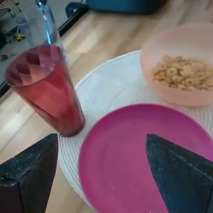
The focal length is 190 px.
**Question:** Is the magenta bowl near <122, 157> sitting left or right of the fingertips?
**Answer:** right

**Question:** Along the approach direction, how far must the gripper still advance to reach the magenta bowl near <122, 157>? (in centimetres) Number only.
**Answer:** 16.6

